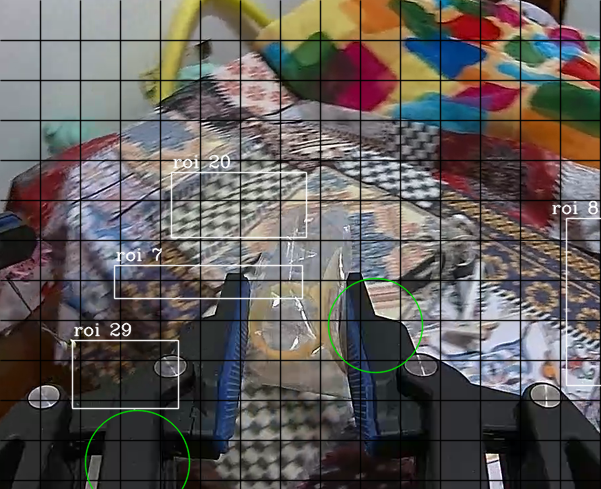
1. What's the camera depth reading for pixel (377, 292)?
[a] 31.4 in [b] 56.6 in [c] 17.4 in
c
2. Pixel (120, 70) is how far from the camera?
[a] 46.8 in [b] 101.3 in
a
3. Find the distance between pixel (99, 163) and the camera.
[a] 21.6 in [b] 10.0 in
a
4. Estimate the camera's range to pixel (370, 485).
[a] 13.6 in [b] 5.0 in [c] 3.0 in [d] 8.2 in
a
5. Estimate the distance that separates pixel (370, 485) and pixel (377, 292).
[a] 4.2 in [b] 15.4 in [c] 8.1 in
c
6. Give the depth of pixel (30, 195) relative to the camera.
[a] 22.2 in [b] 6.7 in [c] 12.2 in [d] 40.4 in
a
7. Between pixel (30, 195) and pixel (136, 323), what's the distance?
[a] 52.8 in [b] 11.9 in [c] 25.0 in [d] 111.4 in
b
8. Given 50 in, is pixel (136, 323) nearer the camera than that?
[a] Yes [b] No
a
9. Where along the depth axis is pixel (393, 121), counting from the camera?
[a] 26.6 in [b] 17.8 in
a
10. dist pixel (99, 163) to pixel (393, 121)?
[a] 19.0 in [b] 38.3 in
a
